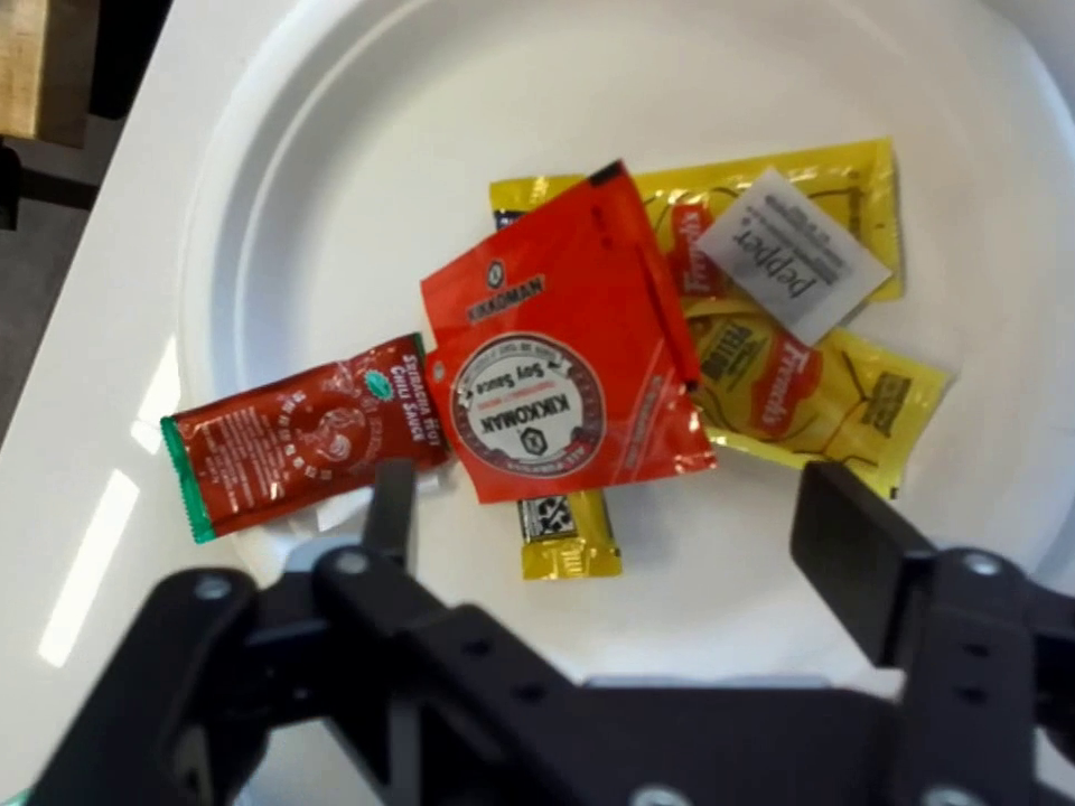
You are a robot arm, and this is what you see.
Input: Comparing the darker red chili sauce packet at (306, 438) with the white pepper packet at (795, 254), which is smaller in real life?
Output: The white pepper packet
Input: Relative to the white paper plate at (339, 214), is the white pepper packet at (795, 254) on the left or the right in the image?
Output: Right
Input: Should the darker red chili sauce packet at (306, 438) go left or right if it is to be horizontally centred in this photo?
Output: Right
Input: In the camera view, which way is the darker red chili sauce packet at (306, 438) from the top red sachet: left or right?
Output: Left
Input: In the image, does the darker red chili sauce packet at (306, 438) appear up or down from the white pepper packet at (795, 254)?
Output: Down
